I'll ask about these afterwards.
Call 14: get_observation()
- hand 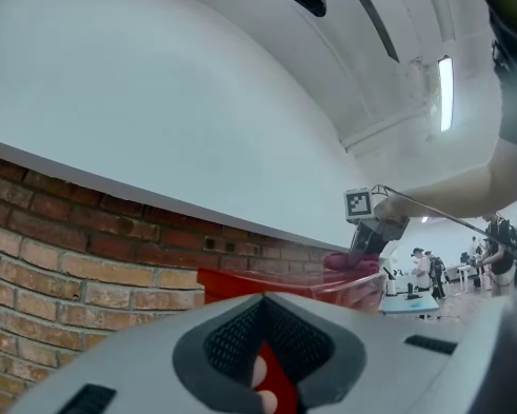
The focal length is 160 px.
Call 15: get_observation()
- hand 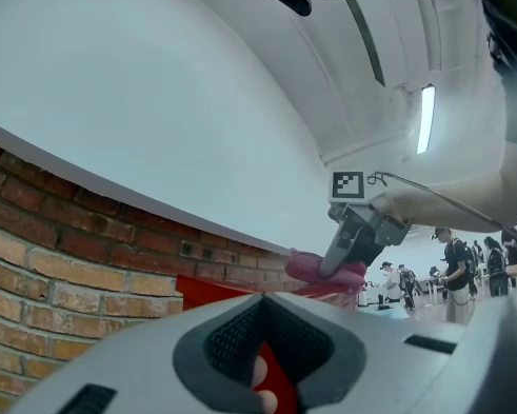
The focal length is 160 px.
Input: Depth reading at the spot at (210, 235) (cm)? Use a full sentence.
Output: From the lens, the spot at (210, 235) is about 53.3 cm away.
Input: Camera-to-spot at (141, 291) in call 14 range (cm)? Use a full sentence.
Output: The camera depth at the spot at (141, 291) in call 14 is 31.1 cm.
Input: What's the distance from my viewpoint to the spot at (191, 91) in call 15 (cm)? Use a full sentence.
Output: Measured from the camera, the spot at (191, 91) in call 15 is 43.5 cm away.
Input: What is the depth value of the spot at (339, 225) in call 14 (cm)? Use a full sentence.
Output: The range from the camera to the spot at (339, 225) in call 14 is 91.6 cm.
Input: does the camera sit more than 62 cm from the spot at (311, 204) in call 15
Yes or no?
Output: Yes
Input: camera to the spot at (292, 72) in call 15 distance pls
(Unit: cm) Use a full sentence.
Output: The spot at (292, 72) in call 15 has a depth from the camera of 137.1 cm.
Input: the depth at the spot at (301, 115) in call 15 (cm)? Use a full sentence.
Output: The camera sees the spot at (301, 115) in call 15 at a depth of 183.5 cm.
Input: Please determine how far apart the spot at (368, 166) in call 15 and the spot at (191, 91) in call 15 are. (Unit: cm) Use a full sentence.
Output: The distance from the spot at (368, 166) in call 15 to the spot at (191, 91) in call 15 is 296.4 cm.
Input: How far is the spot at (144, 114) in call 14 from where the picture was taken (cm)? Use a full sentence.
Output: The camera sees the spot at (144, 114) in call 14 at a depth of 30.3 cm.
